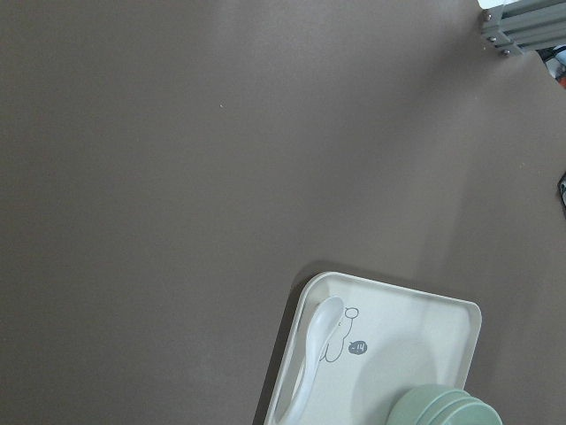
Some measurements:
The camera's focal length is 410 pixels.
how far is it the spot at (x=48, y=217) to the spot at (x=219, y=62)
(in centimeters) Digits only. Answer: 18.0
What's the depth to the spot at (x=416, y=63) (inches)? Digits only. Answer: 17.9
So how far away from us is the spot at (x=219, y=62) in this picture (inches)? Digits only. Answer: 13.5
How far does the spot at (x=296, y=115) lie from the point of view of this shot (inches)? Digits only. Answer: 15.3
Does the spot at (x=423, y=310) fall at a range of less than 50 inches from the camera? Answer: yep
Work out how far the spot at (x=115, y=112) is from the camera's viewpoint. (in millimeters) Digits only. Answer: 309
